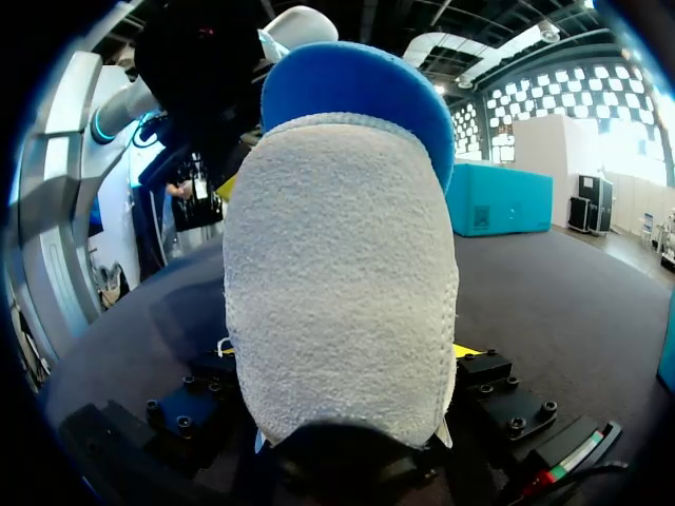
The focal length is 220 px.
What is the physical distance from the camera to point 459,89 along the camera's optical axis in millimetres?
4143

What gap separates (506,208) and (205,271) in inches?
23.08

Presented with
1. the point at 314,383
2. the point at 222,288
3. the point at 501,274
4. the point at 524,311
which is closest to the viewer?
the point at 314,383

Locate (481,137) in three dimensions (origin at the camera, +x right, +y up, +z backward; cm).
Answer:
(345.4, 324.5, -453.4)

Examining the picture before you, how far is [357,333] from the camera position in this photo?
47 mm

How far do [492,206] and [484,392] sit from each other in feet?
1.357

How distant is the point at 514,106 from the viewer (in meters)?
3.270

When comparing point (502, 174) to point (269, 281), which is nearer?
point (269, 281)

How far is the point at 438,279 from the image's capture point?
0.055 metres

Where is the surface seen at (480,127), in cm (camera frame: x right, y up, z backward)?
(342.7, 352.7, -442.1)

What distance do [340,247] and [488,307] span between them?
188 mm

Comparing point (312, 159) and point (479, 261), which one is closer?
point (312, 159)

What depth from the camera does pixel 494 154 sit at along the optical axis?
438.9 cm

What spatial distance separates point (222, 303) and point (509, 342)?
28.6 cm

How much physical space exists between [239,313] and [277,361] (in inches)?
0.65

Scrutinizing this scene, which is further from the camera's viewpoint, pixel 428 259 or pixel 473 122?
pixel 473 122

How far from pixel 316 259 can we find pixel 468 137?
267.65 inches

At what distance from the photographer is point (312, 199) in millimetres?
51

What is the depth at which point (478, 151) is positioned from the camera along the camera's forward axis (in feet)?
15.610

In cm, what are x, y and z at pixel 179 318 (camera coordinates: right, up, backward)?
(-19.3, -6.7, -18.8)

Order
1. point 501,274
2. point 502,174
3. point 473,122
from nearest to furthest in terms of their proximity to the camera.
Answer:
point 501,274, point 502,174, point 473,122

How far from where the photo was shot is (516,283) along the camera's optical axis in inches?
8.20

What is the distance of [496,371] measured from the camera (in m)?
0.062
